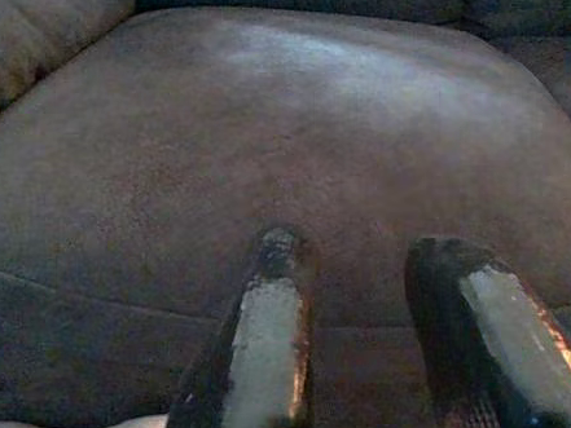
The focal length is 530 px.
Tell me which of the spot at pixel (245, 106) and the spot at pixel (526, 247) sits nearer to the lens. -> The spot at pixel (526, 247)
Determine the additional camera distance of the spot at pixel (543, 53) over the seat cushion at (307, 135). (in cm) -> 24.0 centimetres
Depth reading at the spot at pixel (77, 406) (cm)? -> 34.3 centimetres
Of the spot at pixel (289, 182) and the spot at pixel (341, 26), which is a longer way from the camera? -> The spot at pixel (341, 26)
